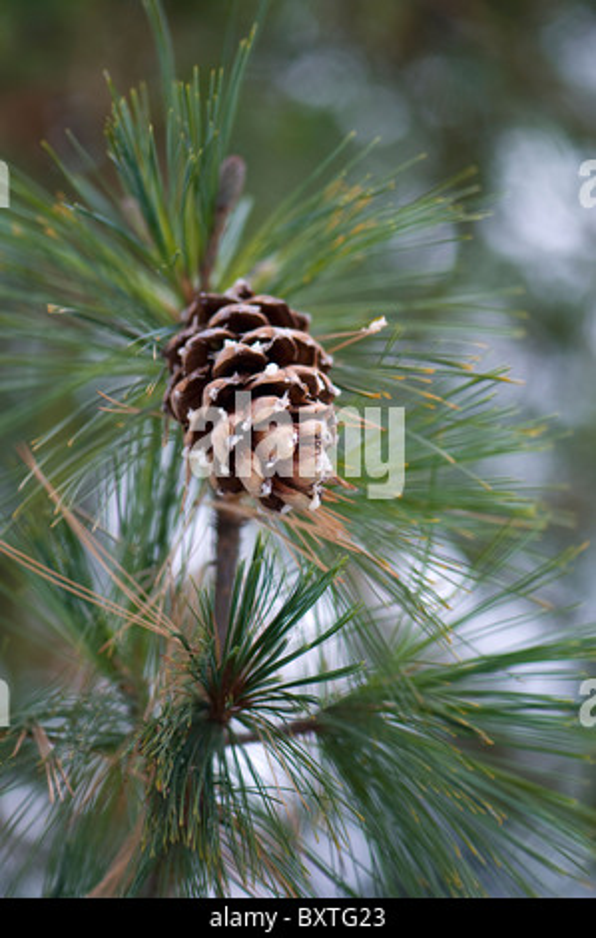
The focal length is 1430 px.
Do you know how wide the small pine cone at (254,398) is? A rough figure will do. Spell it out.
Answer: Five centimetres
